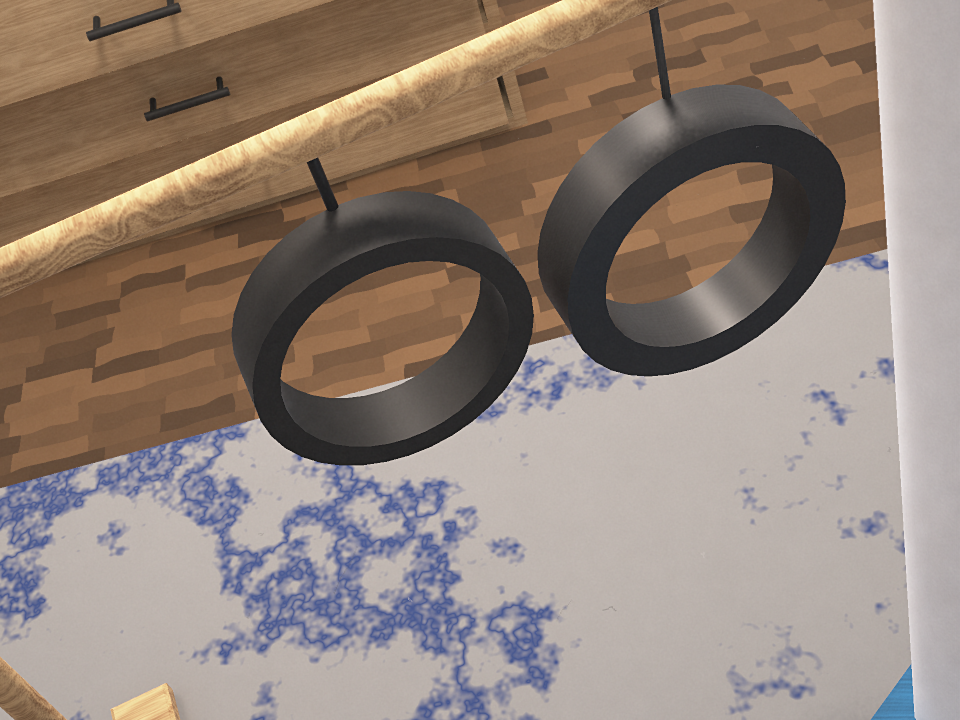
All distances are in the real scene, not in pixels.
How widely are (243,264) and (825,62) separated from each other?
32.41 inches

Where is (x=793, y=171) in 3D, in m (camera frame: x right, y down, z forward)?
(0.101, -0.060, 0.430)

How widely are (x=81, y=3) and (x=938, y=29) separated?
142.9 cm

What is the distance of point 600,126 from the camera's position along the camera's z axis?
1.810m

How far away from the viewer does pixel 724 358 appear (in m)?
0.728

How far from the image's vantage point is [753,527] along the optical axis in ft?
2.158

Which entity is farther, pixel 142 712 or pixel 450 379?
pixel 142 712

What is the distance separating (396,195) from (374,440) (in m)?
0.087

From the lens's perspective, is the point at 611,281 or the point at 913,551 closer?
the point at 913,551

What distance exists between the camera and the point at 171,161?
1.762 metres

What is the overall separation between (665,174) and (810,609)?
29.2cm

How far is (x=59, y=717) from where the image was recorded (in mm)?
517

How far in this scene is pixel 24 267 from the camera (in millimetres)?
368

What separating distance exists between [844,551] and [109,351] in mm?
1291

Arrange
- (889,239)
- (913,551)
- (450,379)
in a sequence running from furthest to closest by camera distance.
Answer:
(450,379) > (913,551) > (889,239)

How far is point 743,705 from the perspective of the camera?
60.1 cm

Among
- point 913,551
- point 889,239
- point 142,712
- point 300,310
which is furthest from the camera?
point 142,712

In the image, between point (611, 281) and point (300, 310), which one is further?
point (611, 281)

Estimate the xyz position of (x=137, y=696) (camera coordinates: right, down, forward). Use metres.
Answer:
(-0.170, 0.167, 0.664)

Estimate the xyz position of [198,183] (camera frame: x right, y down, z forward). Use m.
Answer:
(-0.078, -0.049, 0.372)

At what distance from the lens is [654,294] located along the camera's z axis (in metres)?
1.597

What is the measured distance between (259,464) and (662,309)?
341 mm

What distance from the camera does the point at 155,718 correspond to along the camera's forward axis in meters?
0.651
